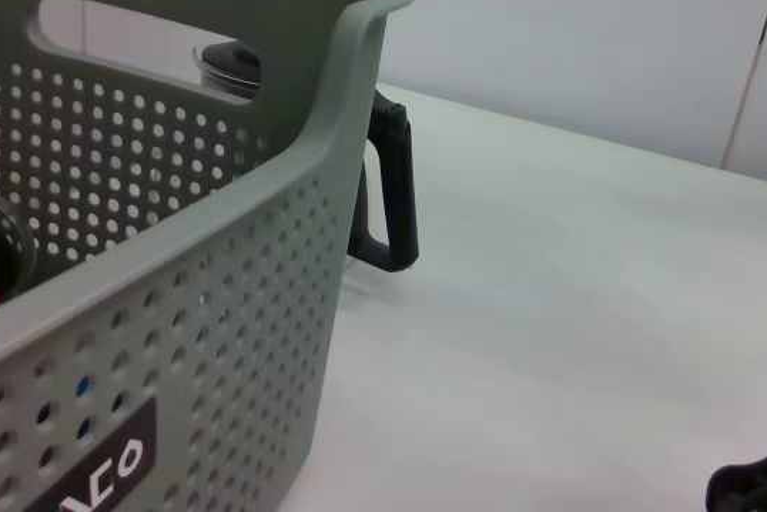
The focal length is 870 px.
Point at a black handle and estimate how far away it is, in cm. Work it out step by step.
Position in the image: (388, 127)
Edge pixels: (380, 268), (406, 114)
Apparent size = sqrt((406 - 380)**2 + (268 - 114)**2) = 156 px
Physical size ~ 8.7 cm
Depth = focal length * physical size / apparent size = 870 * 8.7 / 156 = 48.5 cm
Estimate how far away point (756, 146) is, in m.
0.80
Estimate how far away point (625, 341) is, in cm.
48.7
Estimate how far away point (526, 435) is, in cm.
39.7
